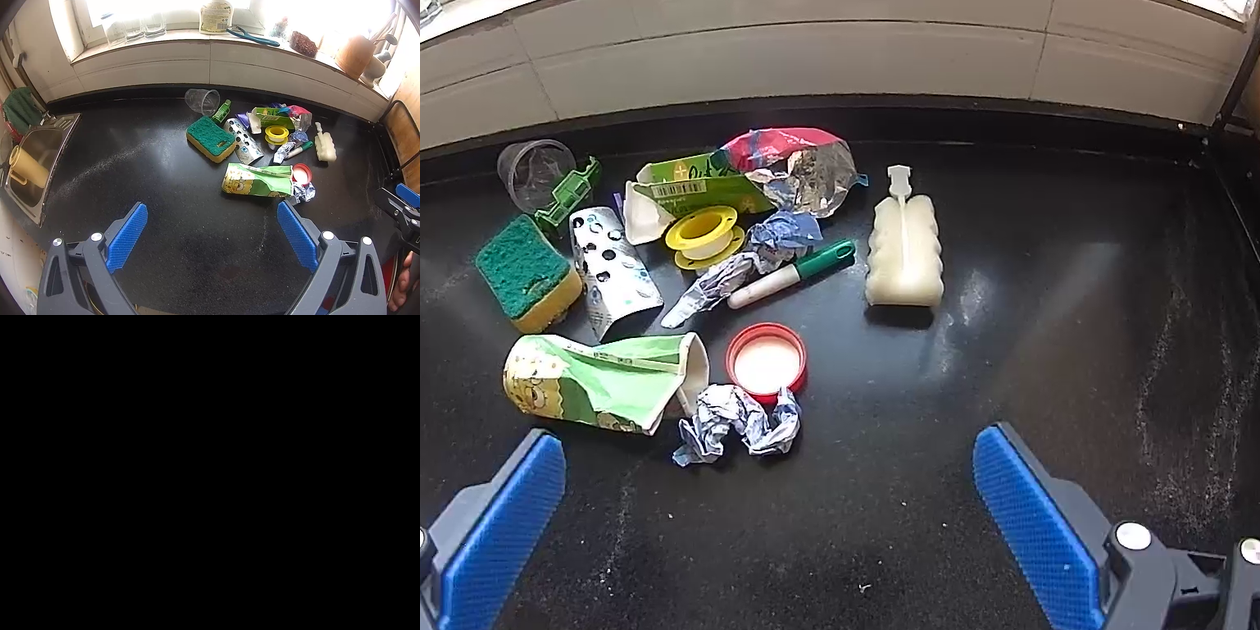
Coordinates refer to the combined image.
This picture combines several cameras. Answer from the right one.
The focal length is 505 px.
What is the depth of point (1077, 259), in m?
0.345
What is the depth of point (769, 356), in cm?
32.6
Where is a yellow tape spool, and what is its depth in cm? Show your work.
Position in the image: (703, 234)
Opposite edges: (674, 251), (736, 221)
Apparent size = sqrt((736 - 674)**2 + (251 - 221)**2) = 69 px
Actual size ~ 4.9 cm
Distance = focal length * actual size / apparent size = 505 * 4.9 / 69 = 35.9 cm
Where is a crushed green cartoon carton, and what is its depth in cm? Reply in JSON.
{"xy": [595, 383], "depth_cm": 29.0}
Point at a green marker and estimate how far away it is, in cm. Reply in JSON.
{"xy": [793, 274], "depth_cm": 35.3}
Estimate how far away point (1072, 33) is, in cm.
31.9
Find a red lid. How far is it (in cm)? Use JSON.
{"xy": [766, 362], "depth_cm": 32.5}
